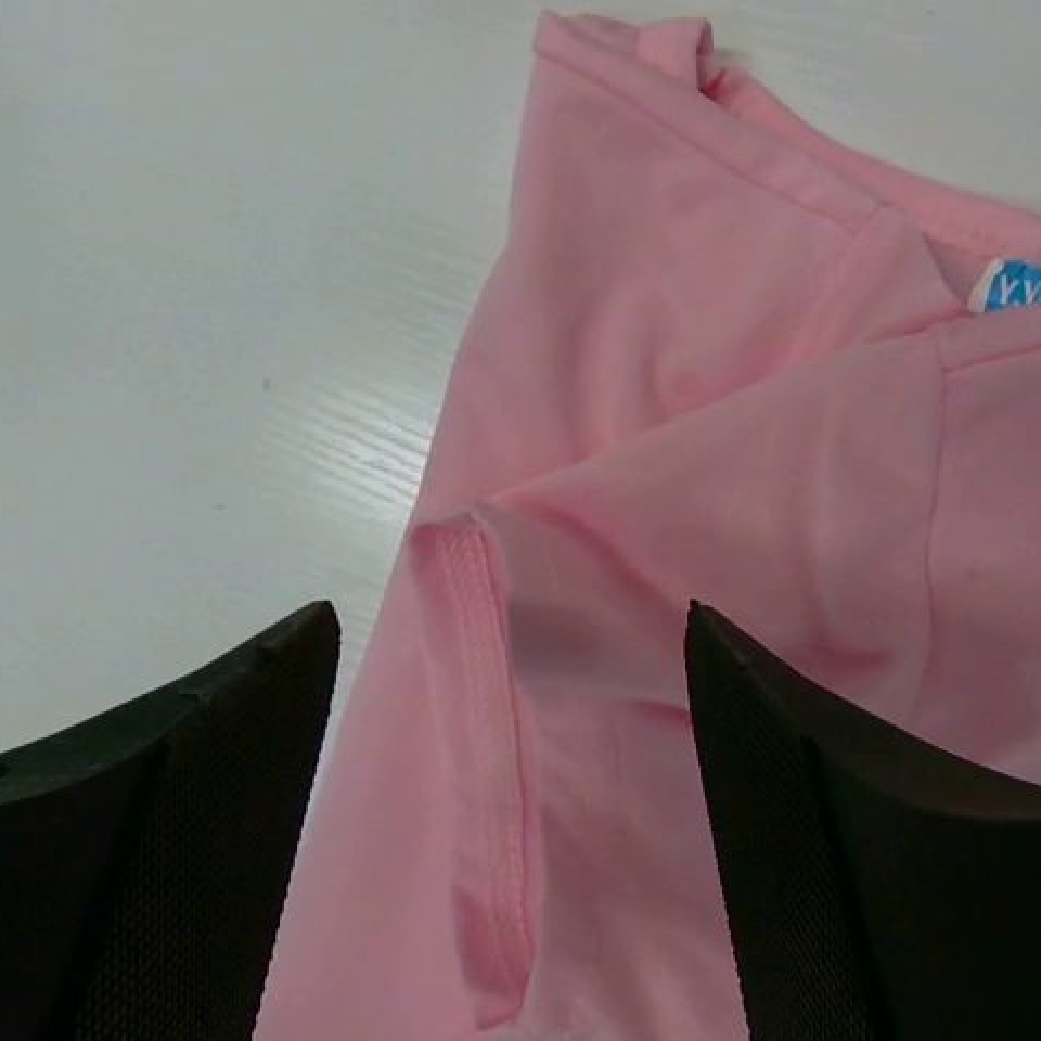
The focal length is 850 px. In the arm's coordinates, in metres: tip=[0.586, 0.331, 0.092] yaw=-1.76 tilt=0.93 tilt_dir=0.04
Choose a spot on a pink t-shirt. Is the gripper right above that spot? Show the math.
Pink t-shirt: pixel (740, 434)
Spot straight below the gripper: (568, 606)
Error right in the image: about 0.037 m
Error up in the image: about 0.038 m
Image right, in the arm's axes = (cos(yaw), sin(yaw)) = (cos(-1.76), sin(-1.76)) = (-0.188, -0.982)
Image up, in the arm's axes = (-sin(yaw), cos(yaw)) = (0.982, -0.188)
Move = error right * image right + error up * image up = 0.037 * (-0.188, -0.982) + 0.038 * (0.982, -0.188) = (0.030, -0.043) m
New position = tip + move = (0.586, 0.331) + (0.030, -0.043) = (0.616, 0.288) m
Length of the move = sqrt(0.030^2 + (-0.043)^2) = 0.052 m
Lined up (within 0.02 m)? 0.052 >= 0.02, so no
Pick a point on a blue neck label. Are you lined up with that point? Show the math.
Blue neck label: pixel (1033, 289)
Spot straight below the gripper: (568, 606)
Error right in the image: about 0.096 m
Error up in the image: about 0.066 m
Image right, in the arm's axes = (cos(yaw), sin(yaw)) = (cos(-1.76), sin(-1.76)) = (-0.188, -0.982)
Image up, in the arm's axes = (-sin(yaw), cos(yaw)) = (0.982, -0.188)
Move = error right * image right + error up * image up = 0.096 * (-0.188, -0.982) + 0.066 * (0.982, -0.188) = (0.047, -0.107) m
New position = tip + move = (0.586, 0.331) + (0.047, -0.107) = (0.633, 0.224) m
Length of the move = sqrt(0.047^2 + (-0.107)^2) = 0.117 m
Lined up (within 0.02 m)? 0.117 >= 0.02, so no
